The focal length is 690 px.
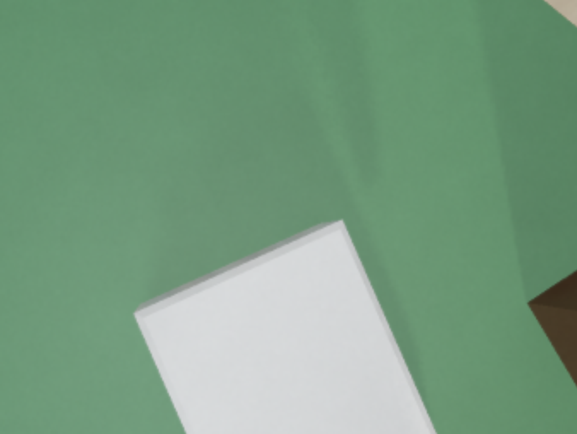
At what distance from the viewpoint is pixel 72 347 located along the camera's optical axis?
12.9 cm

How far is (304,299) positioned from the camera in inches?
4.51

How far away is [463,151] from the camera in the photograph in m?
0.143

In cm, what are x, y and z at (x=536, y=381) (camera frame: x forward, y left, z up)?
(14.3, -5.1, -3.4)

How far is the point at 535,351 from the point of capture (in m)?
0.143

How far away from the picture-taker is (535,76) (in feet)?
0.479

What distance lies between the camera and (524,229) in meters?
0.144

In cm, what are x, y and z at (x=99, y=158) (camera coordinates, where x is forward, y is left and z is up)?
(13.2, 3.6, 1.1)

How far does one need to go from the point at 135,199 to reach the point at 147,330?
0.103 ft

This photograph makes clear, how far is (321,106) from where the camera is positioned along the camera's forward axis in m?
0.139

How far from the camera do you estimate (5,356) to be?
12.7cm
